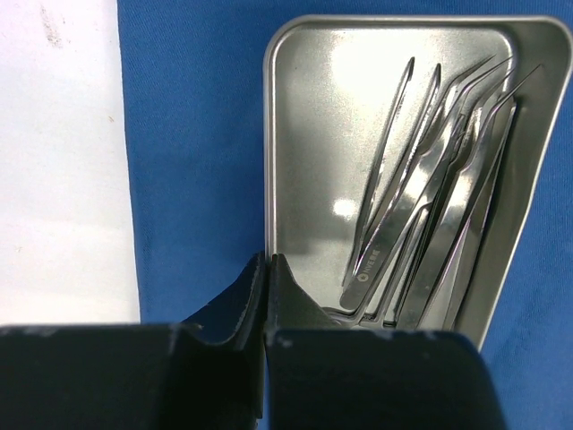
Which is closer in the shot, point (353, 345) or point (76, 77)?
point (353, 345)

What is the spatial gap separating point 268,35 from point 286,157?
0.044m

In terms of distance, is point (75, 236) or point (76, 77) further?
point (75, 236)

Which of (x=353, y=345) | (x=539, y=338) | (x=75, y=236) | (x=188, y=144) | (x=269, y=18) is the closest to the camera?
(x=353, y=345)

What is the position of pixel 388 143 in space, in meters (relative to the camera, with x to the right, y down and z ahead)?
(0.040, -0.029, 0.136)

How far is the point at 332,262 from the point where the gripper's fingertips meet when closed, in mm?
27

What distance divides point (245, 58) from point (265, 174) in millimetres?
43

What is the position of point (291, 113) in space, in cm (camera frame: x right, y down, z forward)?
(0.3, -4.0, 13.3)

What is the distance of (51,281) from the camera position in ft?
0.569

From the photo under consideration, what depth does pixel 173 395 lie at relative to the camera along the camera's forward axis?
34 millimetres

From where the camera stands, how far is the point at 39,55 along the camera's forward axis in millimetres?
128

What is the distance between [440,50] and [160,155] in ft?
0.367

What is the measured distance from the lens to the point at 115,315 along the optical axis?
0.183m

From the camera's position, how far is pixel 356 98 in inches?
5.10

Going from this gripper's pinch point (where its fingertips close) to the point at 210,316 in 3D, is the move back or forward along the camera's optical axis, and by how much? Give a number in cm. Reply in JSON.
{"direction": "back", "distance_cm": 6.8}

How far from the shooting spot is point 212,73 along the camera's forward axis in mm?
129

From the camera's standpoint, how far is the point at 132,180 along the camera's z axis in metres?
0.148

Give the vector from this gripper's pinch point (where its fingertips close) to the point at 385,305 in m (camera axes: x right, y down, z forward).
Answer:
(0.052, 0.023, 0.013)

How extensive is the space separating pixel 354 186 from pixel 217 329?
9.0cm

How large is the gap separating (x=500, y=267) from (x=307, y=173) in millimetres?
93

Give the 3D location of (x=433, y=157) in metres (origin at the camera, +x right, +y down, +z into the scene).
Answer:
(0.058, -0.024, 0.136)

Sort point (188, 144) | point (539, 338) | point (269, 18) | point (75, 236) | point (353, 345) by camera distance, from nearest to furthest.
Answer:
point (353, 345), point (269, 18), point (188, 144), point (75, 236), point (539, 338)

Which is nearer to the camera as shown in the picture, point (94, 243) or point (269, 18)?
point (269, 18)

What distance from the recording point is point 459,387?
0.029m

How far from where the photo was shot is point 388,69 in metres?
0.125

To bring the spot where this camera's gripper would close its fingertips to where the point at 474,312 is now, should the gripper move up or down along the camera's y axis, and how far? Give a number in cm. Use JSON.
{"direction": "down", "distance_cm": 2.6}
